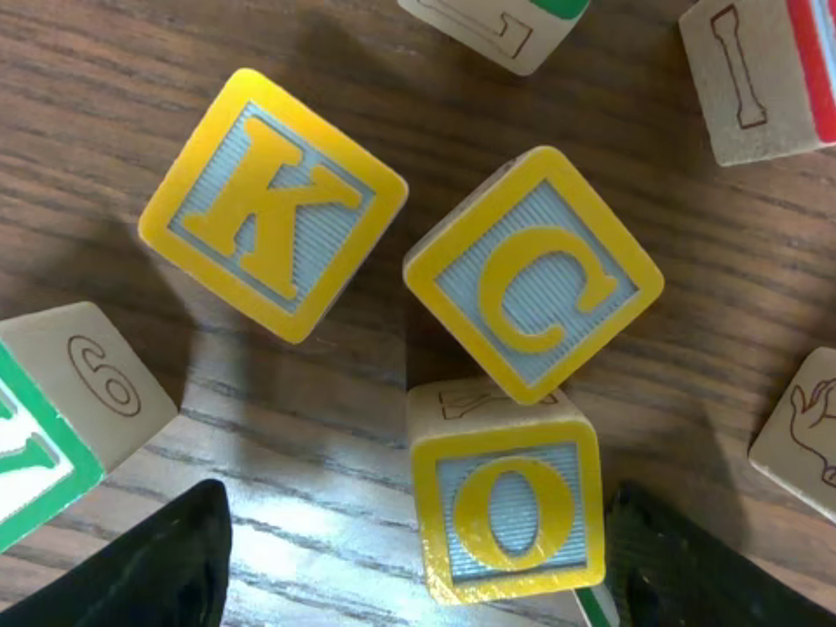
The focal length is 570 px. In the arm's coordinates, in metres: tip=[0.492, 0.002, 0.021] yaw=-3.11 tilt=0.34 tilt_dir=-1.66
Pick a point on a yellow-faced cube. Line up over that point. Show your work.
Yellow-faced cube: pixel (274, 206)
Going straight down, the gripper lands at: (406, 514)
Error right in the picture ~ -0.020 m
Error up in the picture ~ 0.051 m
Picture right, in the arm's axes = (cos(yaw), sin(yaw)) = (cos(-3.11), sin(-3.11)) = (-1.000, -0.032)
Picture up, in the arm's axes = (-sin(yaw), cos(yaw)) = (0.032, -1.000)
Move = error right * picture right + error up * picture up = -0.020 * (-1.000, -0.032) + 0.051 * (0.032, -1.000) = (0.022, -0.050) m
Goal = tip + move = (0.492, 0.002) + (0.022, -0.050) = (0.514, -0.048) m
Distance to move = sqrt(0.022**2 + (-0.050)**2) = 0.055 m
Lined up to begin with (within 0.02 m)? 0.055 >= 0.02, so no
